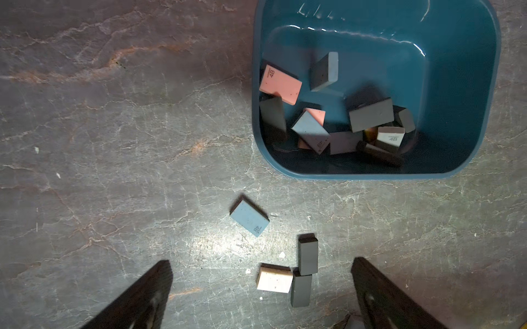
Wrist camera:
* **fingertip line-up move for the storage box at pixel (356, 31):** right by 10.9 cm, up by 11.9 cm
